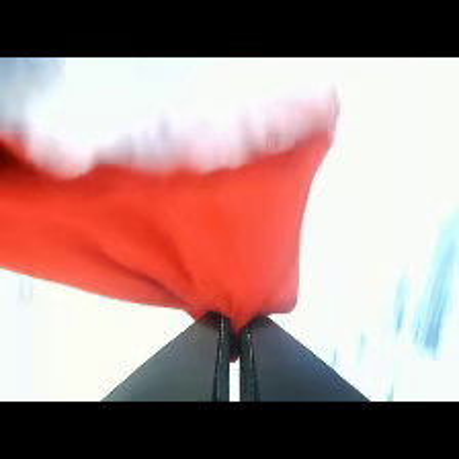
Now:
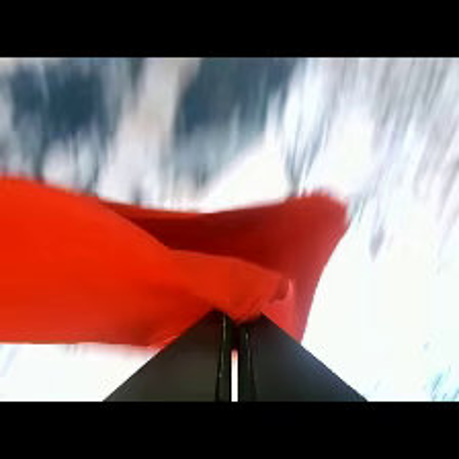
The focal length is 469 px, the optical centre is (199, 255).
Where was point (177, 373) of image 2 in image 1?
on the gripper
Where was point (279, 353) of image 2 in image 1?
on the gripper
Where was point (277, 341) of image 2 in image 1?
on the gripper
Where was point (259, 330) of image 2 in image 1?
on the gripper
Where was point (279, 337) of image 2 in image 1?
on the gripper
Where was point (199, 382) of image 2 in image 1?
on the gripper
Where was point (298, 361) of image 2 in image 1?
on the gripper
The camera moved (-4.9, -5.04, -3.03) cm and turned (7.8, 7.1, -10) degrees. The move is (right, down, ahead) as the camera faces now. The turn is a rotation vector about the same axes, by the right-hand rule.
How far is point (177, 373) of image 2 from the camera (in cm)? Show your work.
Same point in image 1: it moves with the camera, so can't triangulate
Depth ~ 11.5 cm
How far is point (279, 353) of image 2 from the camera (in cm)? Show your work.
Same point in image 1: it moves with the camera, so can't triangulate
Depth ~ 12.9 cm
